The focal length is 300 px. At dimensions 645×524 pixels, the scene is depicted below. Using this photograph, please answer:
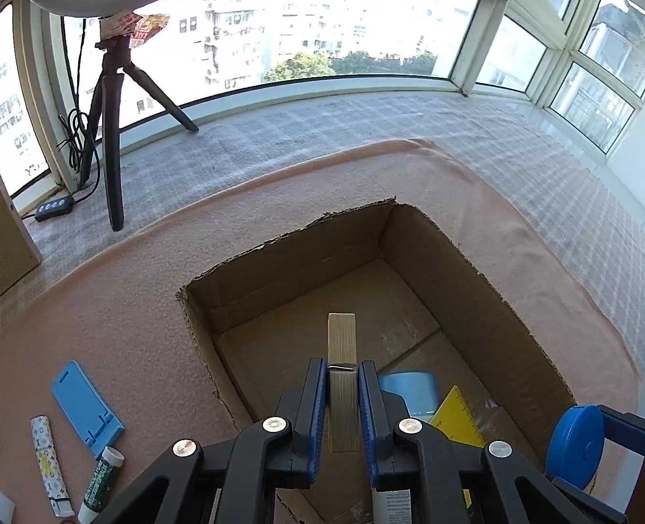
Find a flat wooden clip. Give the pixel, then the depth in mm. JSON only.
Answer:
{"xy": [341, 341], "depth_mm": 126}

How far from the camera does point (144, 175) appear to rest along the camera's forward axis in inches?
11.86

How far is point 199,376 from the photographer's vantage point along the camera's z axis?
17.8cm

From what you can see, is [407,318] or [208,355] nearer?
[208,355]

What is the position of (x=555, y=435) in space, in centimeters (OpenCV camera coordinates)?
(10.8, 7.8, 8.7)

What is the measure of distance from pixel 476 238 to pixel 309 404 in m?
0.278

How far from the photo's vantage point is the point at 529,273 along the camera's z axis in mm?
272

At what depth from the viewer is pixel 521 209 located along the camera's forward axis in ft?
1.158

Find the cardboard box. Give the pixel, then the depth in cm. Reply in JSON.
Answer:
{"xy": [441, 246], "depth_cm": 19.5}

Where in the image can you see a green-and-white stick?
[99,485]

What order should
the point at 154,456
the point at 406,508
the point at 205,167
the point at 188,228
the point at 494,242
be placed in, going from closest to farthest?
1. the point at 406,508
2. the point at 154,456
3. the point at 188,228
4. the point at 494,242
5. the point at 205,167

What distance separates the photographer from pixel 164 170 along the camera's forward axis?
30.8 centimetres

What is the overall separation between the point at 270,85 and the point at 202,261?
14.20 inches

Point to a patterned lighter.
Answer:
(47, 462)

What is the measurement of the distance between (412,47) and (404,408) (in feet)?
2.357

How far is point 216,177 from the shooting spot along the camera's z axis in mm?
305

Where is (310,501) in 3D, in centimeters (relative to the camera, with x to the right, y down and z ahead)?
(-1.0, 14.2, 13.3)

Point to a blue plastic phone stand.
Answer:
(87,406)

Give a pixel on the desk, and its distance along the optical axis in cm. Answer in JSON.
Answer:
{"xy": [99, 308], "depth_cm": 19.5}

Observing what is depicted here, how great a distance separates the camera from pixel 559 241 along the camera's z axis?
1.078 ft

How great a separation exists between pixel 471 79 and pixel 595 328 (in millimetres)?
707

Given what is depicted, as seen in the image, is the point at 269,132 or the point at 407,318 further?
the point at 269,132

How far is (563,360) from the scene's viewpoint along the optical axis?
0.211 metres
